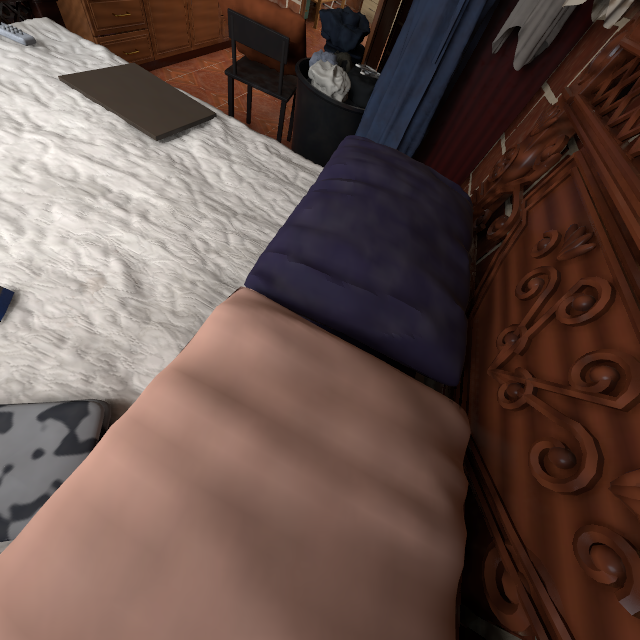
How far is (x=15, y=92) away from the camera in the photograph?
0.68m

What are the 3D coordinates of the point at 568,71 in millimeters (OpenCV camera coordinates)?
(911, -911, 926)

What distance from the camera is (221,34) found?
2.40 m

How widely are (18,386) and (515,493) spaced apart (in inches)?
29.19

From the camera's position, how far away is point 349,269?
0.43 meters

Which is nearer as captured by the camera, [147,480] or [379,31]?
[147,480]

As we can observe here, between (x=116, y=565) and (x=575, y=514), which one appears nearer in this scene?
(x=116, y=565)

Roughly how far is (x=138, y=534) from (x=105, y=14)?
2.73m

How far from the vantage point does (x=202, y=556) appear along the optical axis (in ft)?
0.62

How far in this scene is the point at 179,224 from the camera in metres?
0.62

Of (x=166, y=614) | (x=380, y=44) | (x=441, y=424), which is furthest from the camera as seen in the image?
(x=380, y=44)

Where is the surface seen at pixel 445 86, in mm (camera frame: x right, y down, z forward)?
(516, -960, 1038)

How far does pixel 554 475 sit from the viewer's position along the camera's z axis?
29.9 centimetres

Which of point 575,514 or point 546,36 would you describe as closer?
point 575,514

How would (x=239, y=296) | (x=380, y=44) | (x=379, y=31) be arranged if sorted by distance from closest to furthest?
(x=239, y=296)
(x=379, y=31)
(x=380, y=44)

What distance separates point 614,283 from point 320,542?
0.48 meters

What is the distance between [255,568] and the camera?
19.2 centimetres

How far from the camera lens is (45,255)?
50.3 centimetres

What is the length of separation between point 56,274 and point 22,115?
54.5 cm

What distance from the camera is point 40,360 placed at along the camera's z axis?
421 mm

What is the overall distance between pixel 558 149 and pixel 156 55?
2.79 m

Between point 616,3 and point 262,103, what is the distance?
2.35 metres

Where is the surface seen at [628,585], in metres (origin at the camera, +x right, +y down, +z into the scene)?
(0.253, 0.218, 0.207)
